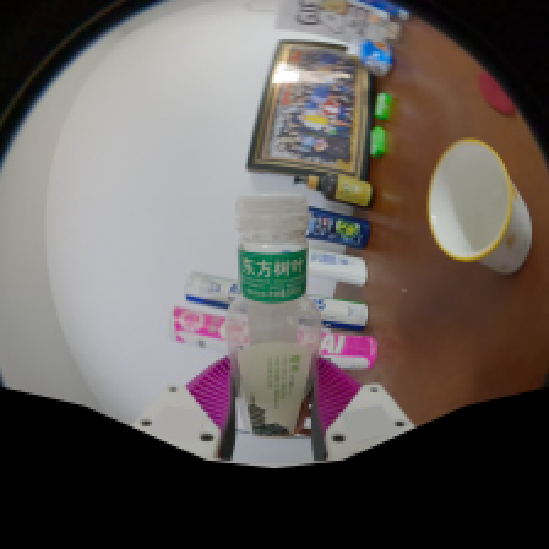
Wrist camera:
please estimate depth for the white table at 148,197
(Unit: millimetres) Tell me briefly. Somewhere near 631 mm.
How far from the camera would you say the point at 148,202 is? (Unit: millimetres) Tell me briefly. Looks like 636 mm.
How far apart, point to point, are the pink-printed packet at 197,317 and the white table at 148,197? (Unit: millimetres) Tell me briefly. approx 550 mm
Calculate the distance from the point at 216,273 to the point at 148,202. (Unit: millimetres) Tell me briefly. Roughly 368 mm in a straight line.
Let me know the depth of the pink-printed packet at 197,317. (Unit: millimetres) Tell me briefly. Roughly 349 mm.
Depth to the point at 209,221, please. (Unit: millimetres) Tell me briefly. About 658 mm.
